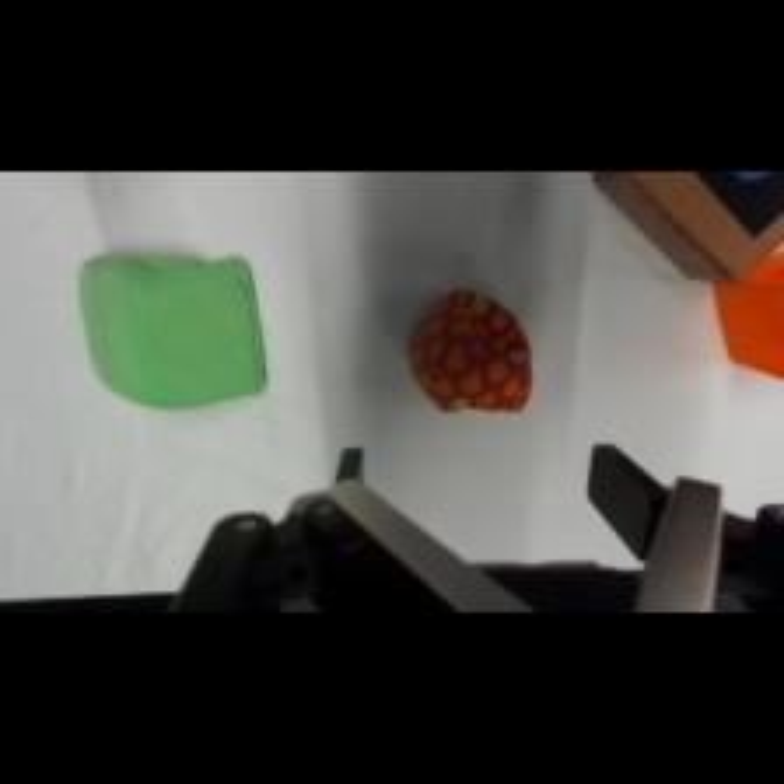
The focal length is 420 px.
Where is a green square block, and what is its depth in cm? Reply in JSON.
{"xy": [162, 334], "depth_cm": 23.0}
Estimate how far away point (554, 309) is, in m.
0.262
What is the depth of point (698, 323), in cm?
26.4
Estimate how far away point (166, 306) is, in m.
0.226
